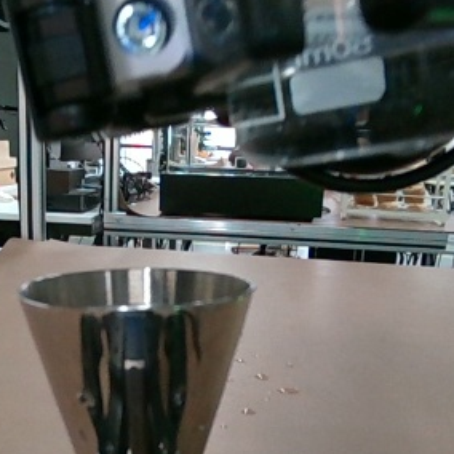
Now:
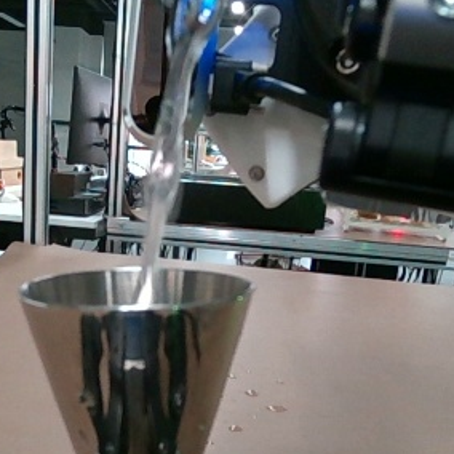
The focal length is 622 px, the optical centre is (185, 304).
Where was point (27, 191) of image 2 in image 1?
[23, 190]
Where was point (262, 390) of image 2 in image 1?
[271, 373]
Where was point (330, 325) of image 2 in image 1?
[334, 308]
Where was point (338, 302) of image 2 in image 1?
[340, 287]
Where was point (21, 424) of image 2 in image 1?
[28, 414]
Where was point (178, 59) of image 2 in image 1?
moved
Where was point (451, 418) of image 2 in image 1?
out of view
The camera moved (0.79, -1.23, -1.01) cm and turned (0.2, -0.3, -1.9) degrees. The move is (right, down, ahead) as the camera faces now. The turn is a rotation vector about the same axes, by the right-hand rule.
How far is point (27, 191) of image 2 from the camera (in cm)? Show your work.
Match in image 1: (23, 190)
Lens distortion: small
Corrected for the turn = (23, 190) rotated by (-0.2, 0.3, 1.9) degrees = (30, 187)
Disparity in y = 187 - 191 = -4 px, too small to triangulate
Depth ≈ 121.5 cm
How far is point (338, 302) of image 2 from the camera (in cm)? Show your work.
Match in image 1: (340, 287)
Lens distortion: small
Corrected for the turn = (340, 287) rotated by (-0.2, 0.3, 1.9) degrees = (344, 294)
Disparity in y = 294 - 302 = -8 px, too small to triangulate
Depth ≈ 97.4 cm
